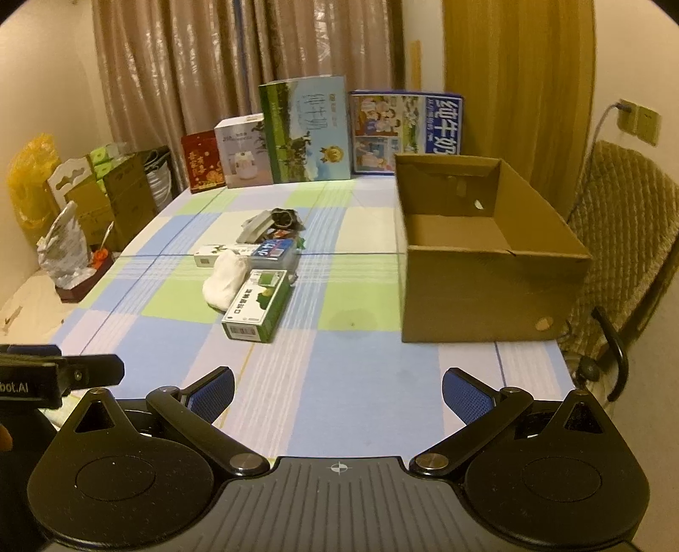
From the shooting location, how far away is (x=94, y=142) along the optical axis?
1.467m

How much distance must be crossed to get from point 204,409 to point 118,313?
1.568 feet

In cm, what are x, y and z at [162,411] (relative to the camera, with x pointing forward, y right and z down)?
(7.1, -4.7, 3.1)

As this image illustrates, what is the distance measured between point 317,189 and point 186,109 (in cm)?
129.4

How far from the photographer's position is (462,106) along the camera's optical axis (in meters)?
0.628

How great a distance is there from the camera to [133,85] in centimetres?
132.0

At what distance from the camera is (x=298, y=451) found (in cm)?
27.2

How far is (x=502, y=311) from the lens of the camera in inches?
12.58

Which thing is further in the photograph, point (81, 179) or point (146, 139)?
point (146, 139)

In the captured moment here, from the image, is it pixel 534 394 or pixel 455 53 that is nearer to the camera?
pixel 534 394

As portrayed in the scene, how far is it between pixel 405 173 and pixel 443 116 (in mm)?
265

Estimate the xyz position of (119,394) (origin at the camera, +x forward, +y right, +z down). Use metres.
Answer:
(0.323, -0.281, 0.128)

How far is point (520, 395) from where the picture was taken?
0.080 meters

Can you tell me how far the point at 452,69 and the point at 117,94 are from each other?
1.959 m

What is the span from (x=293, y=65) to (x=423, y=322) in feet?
5.142

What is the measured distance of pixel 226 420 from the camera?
29.9 centimetres

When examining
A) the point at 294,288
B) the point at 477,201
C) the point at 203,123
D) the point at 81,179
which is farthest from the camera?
the point at 203,123

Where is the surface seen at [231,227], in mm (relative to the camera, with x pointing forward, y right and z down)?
(634, -226, -141)

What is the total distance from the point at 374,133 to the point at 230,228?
422 mm

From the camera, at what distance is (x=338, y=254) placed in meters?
0.526

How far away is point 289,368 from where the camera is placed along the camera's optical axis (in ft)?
1.152

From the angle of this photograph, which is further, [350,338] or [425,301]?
[350,338]

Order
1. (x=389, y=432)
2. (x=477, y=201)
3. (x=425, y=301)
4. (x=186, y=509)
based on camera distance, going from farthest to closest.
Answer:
(x=477, y=201), (x=425, y=301), (x=389, y=432), (x=186, y=509)
